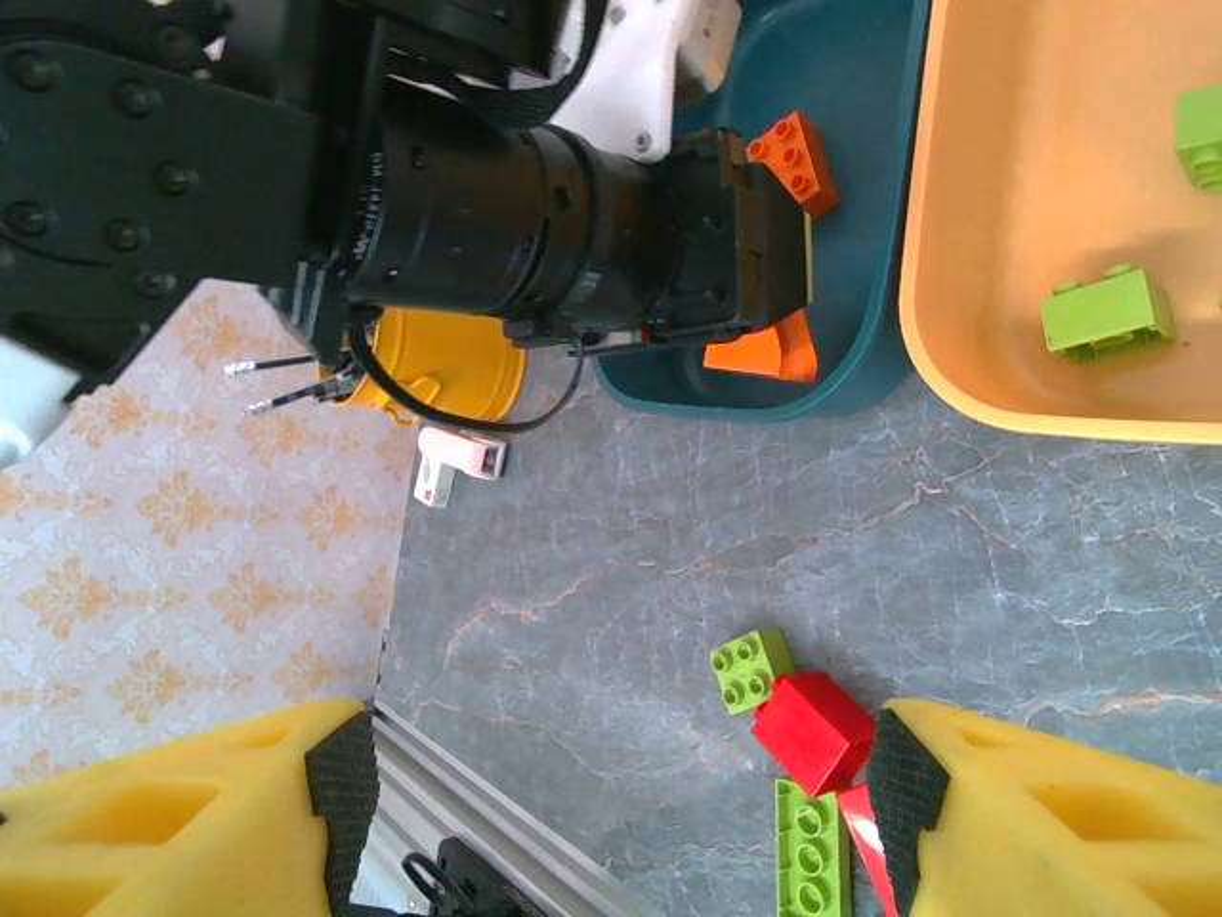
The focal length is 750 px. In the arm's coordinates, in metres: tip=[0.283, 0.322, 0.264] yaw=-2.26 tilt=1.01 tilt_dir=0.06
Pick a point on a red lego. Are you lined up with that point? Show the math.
Red lego: at (812, 726)
Where the gripper would land if lowered vertically: (1142, 652)
Gap right in the picture ≈ -0.113 m
Gap up in the picture ≈ -0.032 m
Picture right, in the arm's axes = (cos(yaw), sin(yaw)) = (cos(-2.26), sin(-2.26)) = (-0.636, -0.772)
Picture up, in the arm's axes = (-sin(yaw), cos(yaw)) = (0.772, -0.636)
Move = gap right × picture right + gap up × picture up = -0.113 × (-0.636, -0.772) + (-0.032) × (0.772, -0.636) = (0.047, 0.108) m
Goal = tip + move = (0.283, 0.322) + (0.047, 0.108) = (0.330, 0.430) m
Length of the move = √(0.047² + 0.108²) = 0.118 m
Lined up (within 0.02 m)? 0.118 ≥ 0.02, so no
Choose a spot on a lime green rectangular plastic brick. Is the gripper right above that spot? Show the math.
Lime green rectangular plastic brick: at (749, 663)
Where the gripper would land if lowered vertically: (1142, 652)
Gap right in the picture ≈ -0.153 m
Gap up in the picture ≈ -0.009 m
Picture right, in the arm's axes = (cos(yaw), sin(yaw)) = (cos(-2.26), sin(-2.26)) = (-0.636, -0.772)
Picture up, in the arm's axes = (-sin(yaw), cos(yaw)) = (0.772, -0.636)
Move = gap right × picture right + gap up × picture up = -0.153 × (-0.636, -0.772) + (-0.009) × (0.772, -0.636) = (0.090, 0.124) m
Goal = tip + move = (0.283, 0.322) + (0.090, 0.124) = (0.373, 0.446) m
Length of the move = √(0.090² + 0.124²) = 0.153 m
Lined up (within 0.02 m)? 0.153 ≥ 0.02, so no
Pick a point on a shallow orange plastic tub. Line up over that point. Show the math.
Shallow orange plastic tub: at (1051, 182)
Where the gripper would land if lowered vertically: (1142, 652)
Gap right in the picture ≈ -0.005 m
Gap up in the picture ≈ 0.180 m
Picture right, in the arm's axes = (cos(yaw), sin(yaw)) = (cos(-2.26), sin(-2.26)) = (-0.636, -0.772)
Picture up, in the arm's axes = (-sin(yaw), cos(yaw)) = (0.772, -0.636)
Move = gap right × picture right + gap up × picture up = -0.005 × (-0.636, -0.772) + 0.180 × (0.772, -0.636) = (0.142, -0.111) m
Goal = tip + move = (0.283, 0.322) + (0.142, -0.111) = (0.425, 0.211) m
Length of the move = √(0.142² + (-0.111)²) = 0.180 m
Lined up to begin with (within 0.02 m)? 0.180 ≥ 0.02, so no
